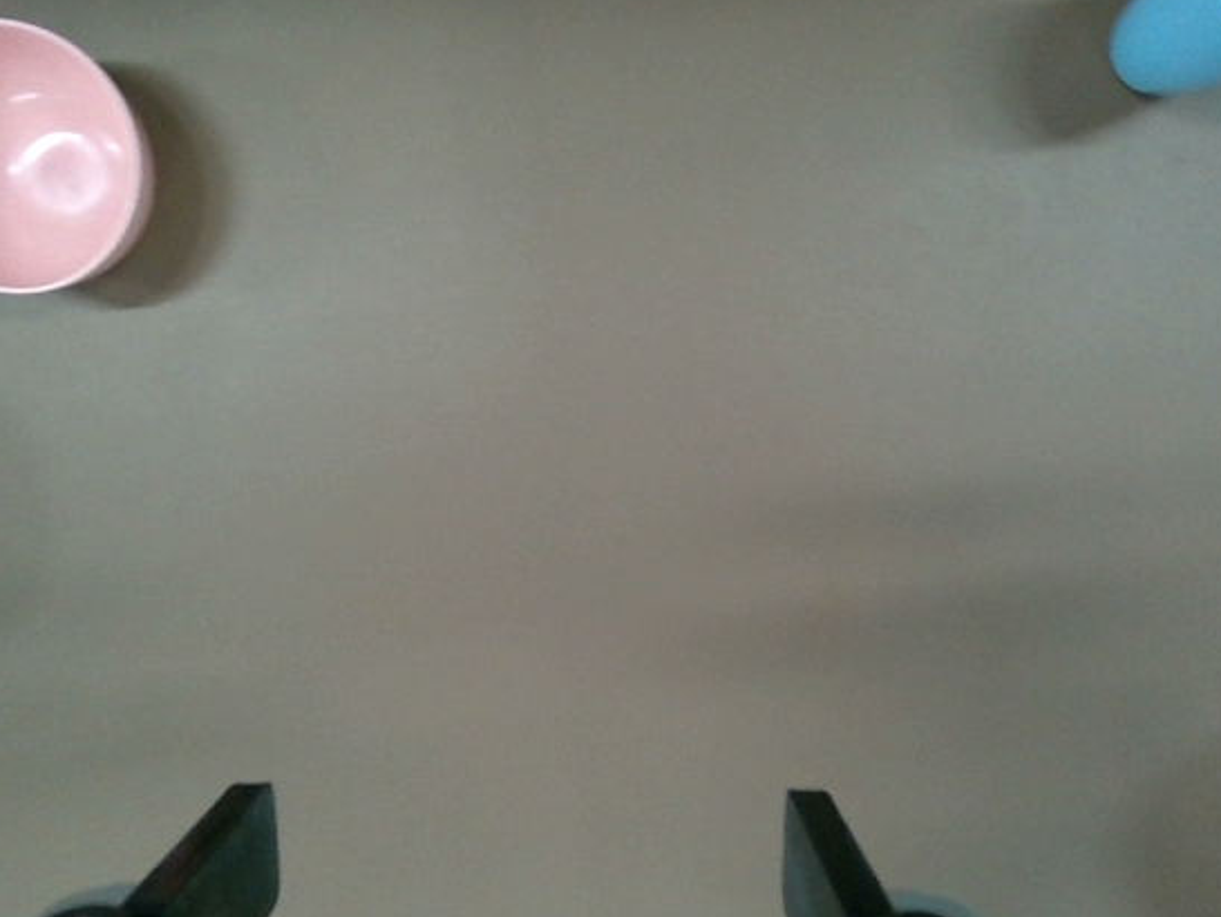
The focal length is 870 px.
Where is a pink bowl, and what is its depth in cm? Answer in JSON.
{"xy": [12, 162], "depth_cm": 47.9}
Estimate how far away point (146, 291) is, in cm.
50.4
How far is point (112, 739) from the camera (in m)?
0.55
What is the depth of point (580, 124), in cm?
48.8
